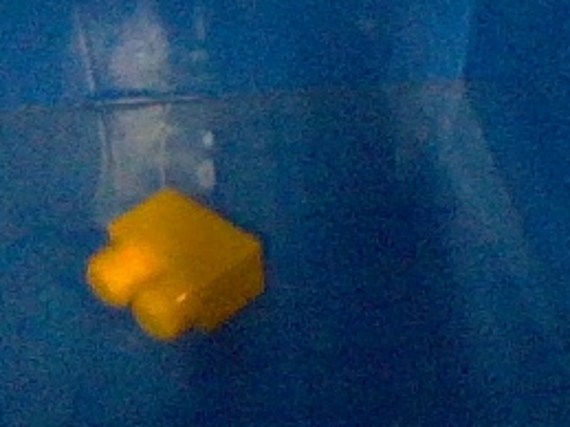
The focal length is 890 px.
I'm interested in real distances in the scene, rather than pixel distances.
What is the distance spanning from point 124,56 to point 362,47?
0.457 feet

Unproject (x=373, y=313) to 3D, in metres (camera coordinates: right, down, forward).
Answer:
(0.041, 0.047, 0.408)

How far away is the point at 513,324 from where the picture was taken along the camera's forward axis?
1.305 ft

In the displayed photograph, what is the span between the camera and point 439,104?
540 millimetres

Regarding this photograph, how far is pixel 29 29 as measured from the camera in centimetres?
52.9

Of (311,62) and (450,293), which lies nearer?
(450,293)

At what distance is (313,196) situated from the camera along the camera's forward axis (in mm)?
477

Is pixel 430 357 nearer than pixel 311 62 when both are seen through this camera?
Yes

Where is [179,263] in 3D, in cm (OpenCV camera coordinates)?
(-4.6, 2.2, 39.6)

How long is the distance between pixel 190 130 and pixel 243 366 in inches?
7.37

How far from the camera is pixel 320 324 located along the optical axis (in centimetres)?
40.4

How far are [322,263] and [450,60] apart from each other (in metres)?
0.182

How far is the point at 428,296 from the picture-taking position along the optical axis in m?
0.415

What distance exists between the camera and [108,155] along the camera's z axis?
516 millimetres

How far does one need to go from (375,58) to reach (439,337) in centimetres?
21.4

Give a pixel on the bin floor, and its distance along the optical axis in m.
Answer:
(337,381), 0.377 m

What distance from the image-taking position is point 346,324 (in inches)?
15.87
